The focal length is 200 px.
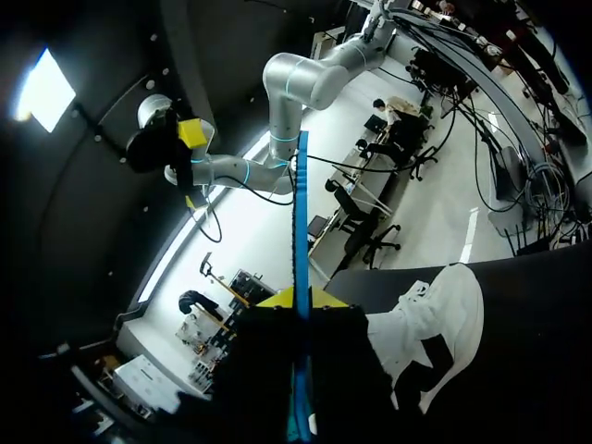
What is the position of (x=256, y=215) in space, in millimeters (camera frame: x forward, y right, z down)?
(3199, -730, -42)

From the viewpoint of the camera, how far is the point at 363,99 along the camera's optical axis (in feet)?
12.694

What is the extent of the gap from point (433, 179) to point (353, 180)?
50.78 inches

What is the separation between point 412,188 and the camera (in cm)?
260.3

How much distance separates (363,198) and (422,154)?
1.294m

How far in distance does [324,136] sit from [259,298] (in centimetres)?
313.9

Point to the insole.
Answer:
(300, 240)

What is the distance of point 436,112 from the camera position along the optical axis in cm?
289.8

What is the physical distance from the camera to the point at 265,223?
317.9 centimetres

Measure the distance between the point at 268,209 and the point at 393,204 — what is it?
2.085 meters

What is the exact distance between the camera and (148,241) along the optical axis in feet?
8.829

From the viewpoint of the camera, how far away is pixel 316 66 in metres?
0.342

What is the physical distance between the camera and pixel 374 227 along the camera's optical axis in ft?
7.407

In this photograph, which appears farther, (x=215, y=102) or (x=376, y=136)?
(x=376, y=136)

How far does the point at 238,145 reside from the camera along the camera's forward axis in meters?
3.203

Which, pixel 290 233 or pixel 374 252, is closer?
pixel 374 252

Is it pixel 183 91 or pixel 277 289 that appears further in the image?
pixel 277 289

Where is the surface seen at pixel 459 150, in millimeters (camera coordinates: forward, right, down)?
(1691, 1944, -824)
